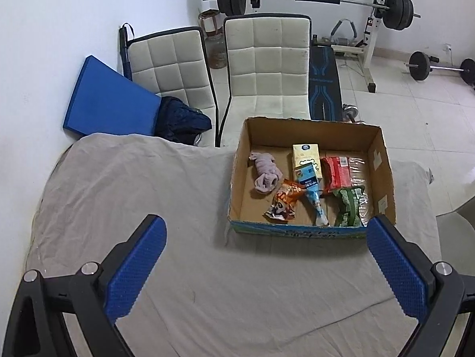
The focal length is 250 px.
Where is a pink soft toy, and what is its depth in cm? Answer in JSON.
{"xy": [264, 173], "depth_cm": 54.8}
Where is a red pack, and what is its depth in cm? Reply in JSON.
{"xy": [334, 173], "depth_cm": 55.5}
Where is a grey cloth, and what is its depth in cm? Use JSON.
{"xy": [142, 192], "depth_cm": 56.8}
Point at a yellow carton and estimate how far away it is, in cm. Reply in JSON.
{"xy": [304, 157], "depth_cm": 56.8}
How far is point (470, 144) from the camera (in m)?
1.487
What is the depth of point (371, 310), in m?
0.391
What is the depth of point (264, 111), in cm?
116.0
